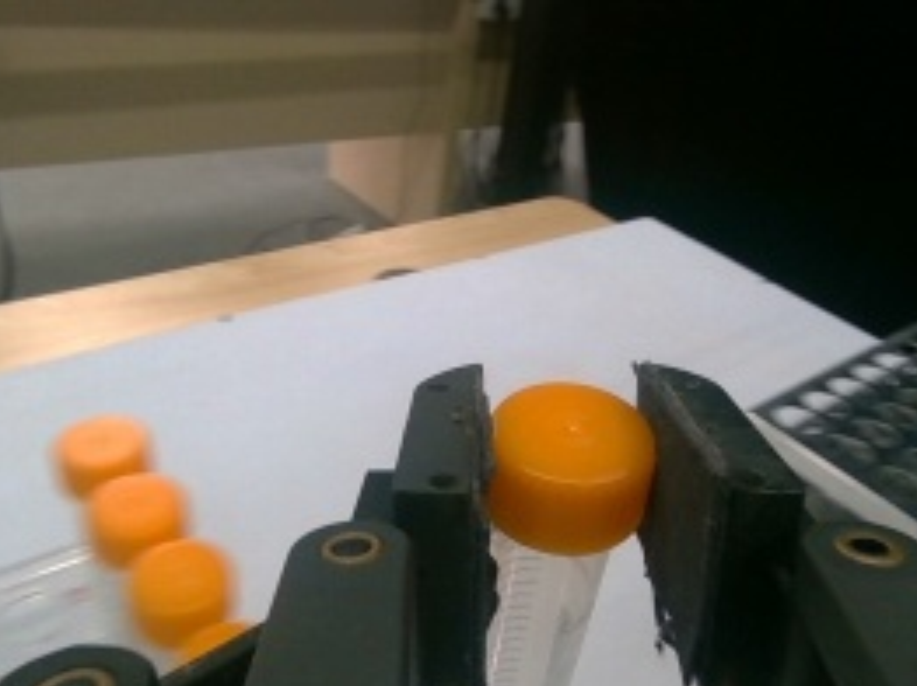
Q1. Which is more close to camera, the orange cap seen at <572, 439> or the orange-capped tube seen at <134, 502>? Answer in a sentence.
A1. It's the orange cap.

